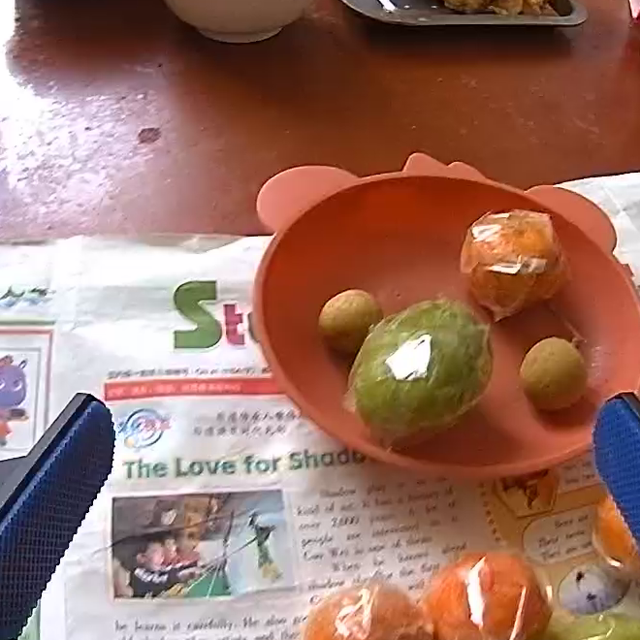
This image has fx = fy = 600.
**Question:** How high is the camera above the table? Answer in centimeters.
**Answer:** Roughly 20.3 cm

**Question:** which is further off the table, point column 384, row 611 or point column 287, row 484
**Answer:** Point column 384, row 611

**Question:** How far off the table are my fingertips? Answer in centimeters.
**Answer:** Roughly 8.2 cm

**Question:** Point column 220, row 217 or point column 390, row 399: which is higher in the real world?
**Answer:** Point column 390, row 399

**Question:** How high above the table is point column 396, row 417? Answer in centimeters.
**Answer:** Roughly 3.7 cm

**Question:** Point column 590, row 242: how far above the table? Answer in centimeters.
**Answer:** Roughly 2.7 cm

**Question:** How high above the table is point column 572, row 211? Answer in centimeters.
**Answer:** Roughly 2.6 cm

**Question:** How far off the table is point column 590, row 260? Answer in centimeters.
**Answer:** Roughly 2.2 cm

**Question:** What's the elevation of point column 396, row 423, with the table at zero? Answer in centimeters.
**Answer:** Roughly 3.5 cm

